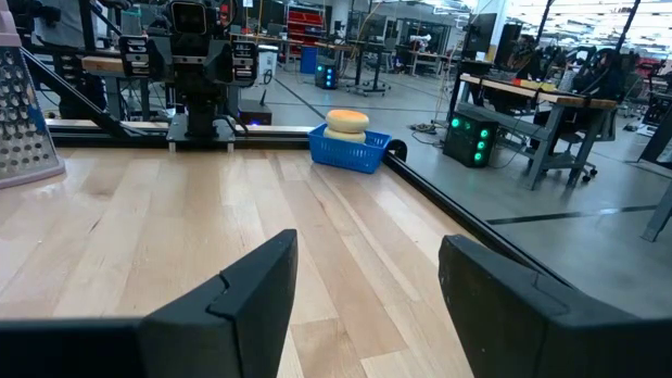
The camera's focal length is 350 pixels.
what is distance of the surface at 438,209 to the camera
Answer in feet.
1.9
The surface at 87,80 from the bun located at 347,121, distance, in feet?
5.7
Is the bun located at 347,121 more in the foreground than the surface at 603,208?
yes
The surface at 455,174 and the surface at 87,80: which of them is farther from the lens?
surface at 455,174
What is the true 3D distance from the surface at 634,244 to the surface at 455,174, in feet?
4.6
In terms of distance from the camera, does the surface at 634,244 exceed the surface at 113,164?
yes
